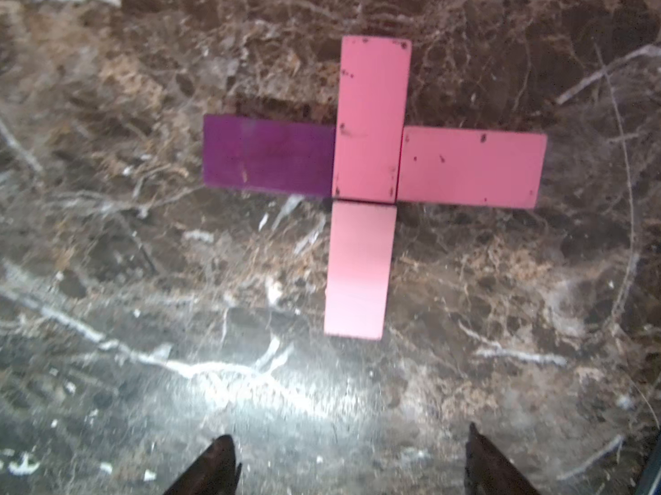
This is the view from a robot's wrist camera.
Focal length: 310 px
### The side pink block at (467, 167) - right of the hand or not?
yes

### What's the forward offset of the side pink block at (467, 167) from the fingertips along the tool axis, in inches? Leave out the unit.
3

### Determine how far the end effector tips are from the light pink block at (374, 58). Report lengths in inches. Leave out the unit.
5

### how far is the purple block at (260, 154) away from the gripper tips
Report lengths in inches. Leave out the unit.
5

### Determine the vertical component, in the gripper camera image, of the side pink block at (467, 167)'s offset from the gripper's pointing line. Report lengths in inches. Leave out the unit. Positive means up.
+3

